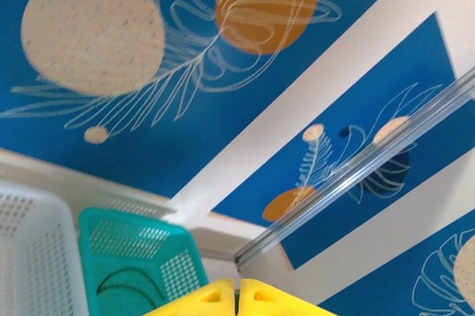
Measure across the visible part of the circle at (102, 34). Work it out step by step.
True span ≈ 17.0 cm
Edges: (21, 34), (164, 34)
Span in pixels = 164 - 21 = 143 px
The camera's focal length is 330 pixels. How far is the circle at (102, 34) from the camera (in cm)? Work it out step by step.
Depth = focal length * true span / span in pixels = 330 * 17.0 / 143 = 39.2 cm
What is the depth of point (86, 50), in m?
0.426
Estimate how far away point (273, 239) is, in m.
0.996
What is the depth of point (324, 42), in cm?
55.6
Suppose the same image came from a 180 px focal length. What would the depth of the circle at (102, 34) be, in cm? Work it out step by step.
Depth = focal length * true span / span in pixels = 180 * 17.0 / 143 = 21.4 cm
